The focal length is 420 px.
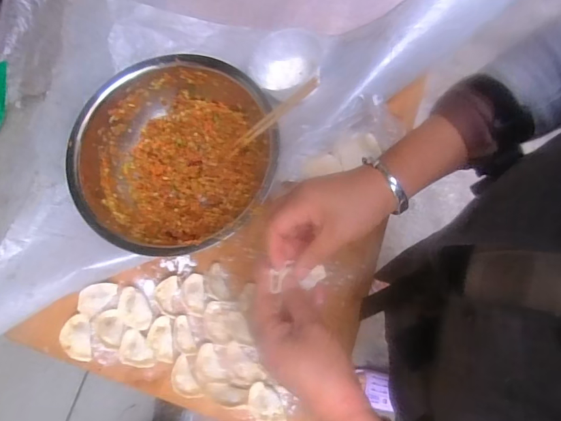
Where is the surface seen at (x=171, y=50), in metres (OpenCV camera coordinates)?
(-0.175, -0.255, 0.675)

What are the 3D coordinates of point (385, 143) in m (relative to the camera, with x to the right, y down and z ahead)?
(0.150, -0.095, 0.601)

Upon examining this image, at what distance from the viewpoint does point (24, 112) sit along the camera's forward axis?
0.541m

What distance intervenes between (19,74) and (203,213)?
0.937ft

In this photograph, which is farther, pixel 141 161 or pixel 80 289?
pixel 141 161

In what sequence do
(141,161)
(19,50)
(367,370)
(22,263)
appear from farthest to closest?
(367,370)
(141,161)
(22,263)
(19,50)

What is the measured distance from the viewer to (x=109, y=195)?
0.602 meters

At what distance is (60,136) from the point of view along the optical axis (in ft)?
1.968

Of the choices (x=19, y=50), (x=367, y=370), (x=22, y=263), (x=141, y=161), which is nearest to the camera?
(x=19, y=50)

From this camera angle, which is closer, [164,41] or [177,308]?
[177,308]

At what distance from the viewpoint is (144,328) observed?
0.582 metres

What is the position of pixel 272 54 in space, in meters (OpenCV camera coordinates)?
(-0.012, -0.241, 0.655)

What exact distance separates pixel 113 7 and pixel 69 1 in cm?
7.0

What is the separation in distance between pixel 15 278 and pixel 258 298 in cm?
36.7

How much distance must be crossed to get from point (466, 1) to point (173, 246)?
0.502 meters

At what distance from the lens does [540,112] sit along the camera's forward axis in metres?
0.363

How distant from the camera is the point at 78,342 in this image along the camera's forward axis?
579 millimetres

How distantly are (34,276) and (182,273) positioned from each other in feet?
0.635

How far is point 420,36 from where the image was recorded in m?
0.567

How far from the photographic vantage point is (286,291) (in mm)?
397

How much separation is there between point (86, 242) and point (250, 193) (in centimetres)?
24.4

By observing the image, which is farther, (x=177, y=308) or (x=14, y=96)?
(x=177, y=308)

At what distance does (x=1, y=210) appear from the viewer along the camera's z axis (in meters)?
0.558
